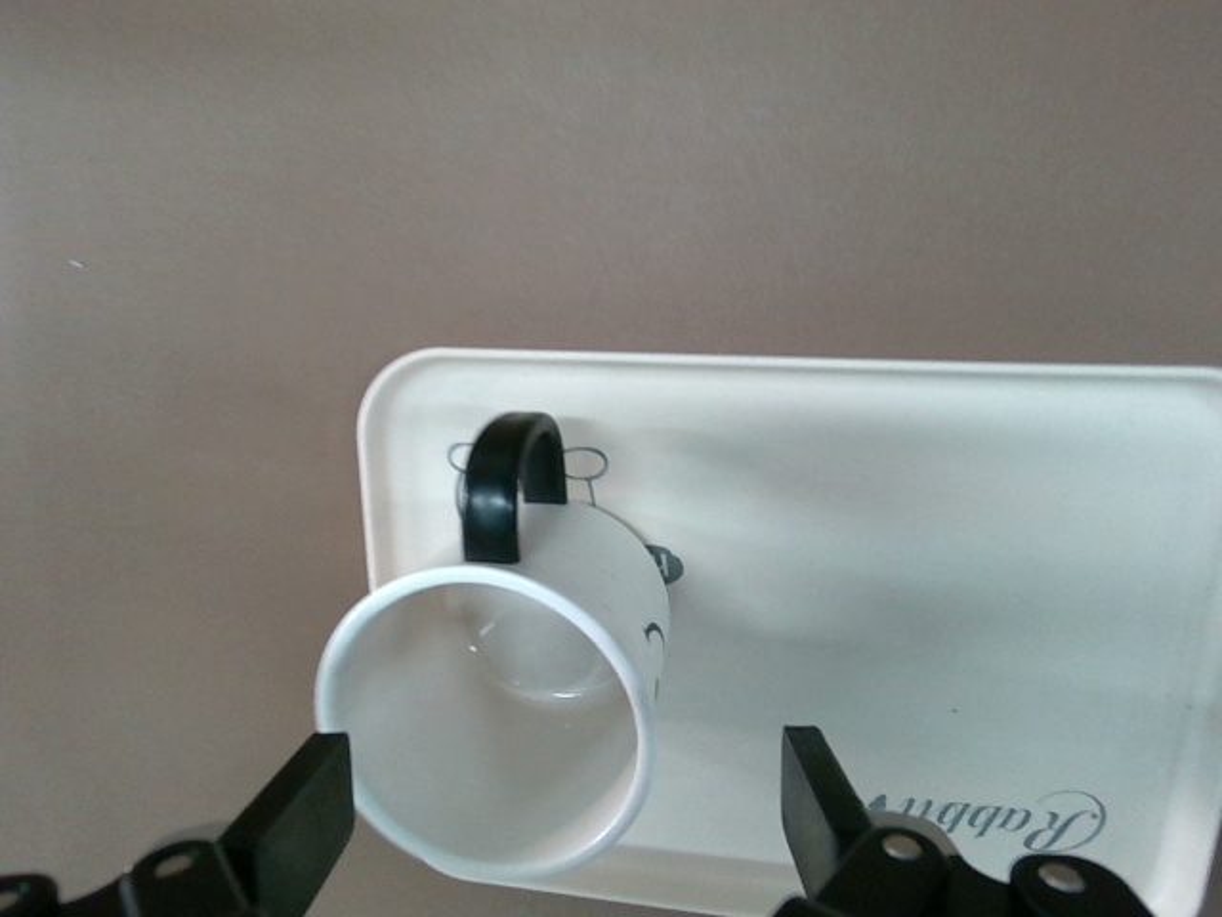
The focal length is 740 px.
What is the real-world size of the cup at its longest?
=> 12.0cm
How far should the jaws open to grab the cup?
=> 8.2cm
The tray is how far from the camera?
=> 25.2cm
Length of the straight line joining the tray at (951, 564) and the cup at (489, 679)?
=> 17.2cm
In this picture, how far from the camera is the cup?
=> 28.0cm
